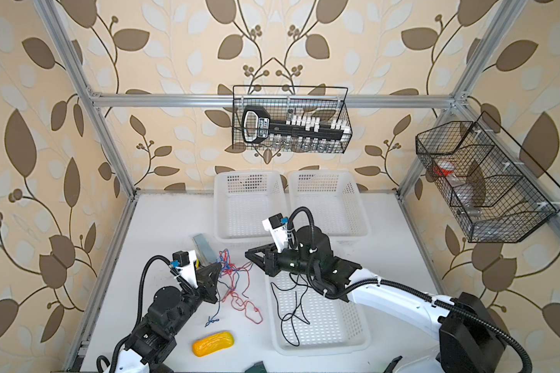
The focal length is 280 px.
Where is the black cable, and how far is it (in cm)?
(299, 344), 81.5 cm
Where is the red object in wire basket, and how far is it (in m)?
(446, 172), 0.820 m
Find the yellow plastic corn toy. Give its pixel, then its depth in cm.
(204, 346), 79.4 cm
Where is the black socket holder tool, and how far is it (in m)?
(257, 128), 0.858 m
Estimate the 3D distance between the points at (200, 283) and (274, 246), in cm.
19.9
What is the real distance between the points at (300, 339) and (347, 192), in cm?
60.8
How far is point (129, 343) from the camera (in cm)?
57.3
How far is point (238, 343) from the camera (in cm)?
83.7
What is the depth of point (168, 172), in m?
1.187
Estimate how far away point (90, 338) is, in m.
0.865
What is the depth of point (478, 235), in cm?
66.6
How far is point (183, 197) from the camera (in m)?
1.221
